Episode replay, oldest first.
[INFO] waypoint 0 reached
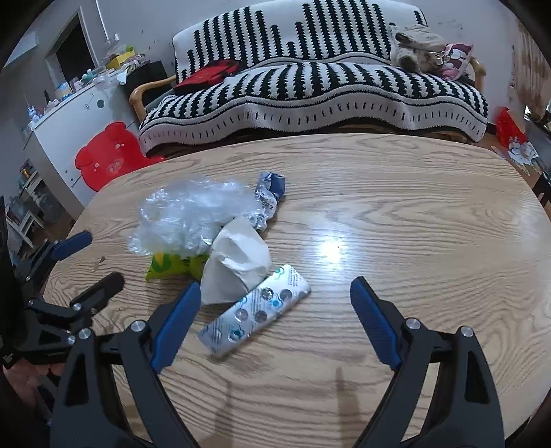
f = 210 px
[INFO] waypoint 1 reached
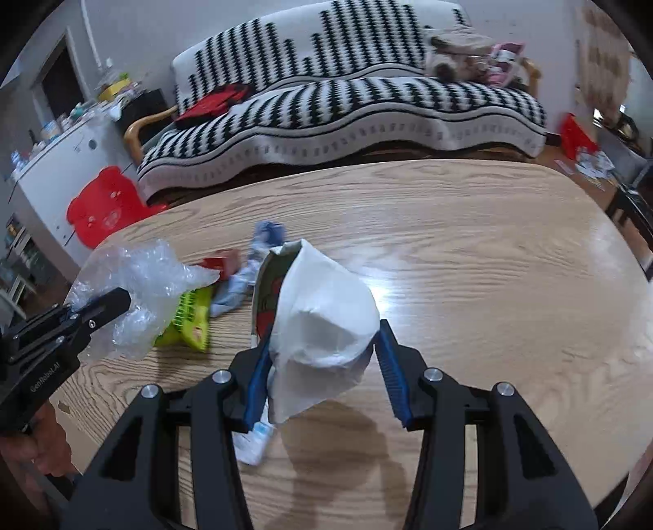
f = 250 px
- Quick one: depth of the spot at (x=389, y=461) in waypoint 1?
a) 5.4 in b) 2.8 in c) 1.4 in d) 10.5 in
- a)
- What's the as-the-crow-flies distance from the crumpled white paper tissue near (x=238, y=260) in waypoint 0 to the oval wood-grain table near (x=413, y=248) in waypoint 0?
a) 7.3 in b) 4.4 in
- a)
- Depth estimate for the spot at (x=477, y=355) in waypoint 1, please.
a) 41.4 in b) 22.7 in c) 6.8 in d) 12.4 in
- c)
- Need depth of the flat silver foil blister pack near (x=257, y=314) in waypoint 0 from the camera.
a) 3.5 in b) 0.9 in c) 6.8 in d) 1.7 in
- c)
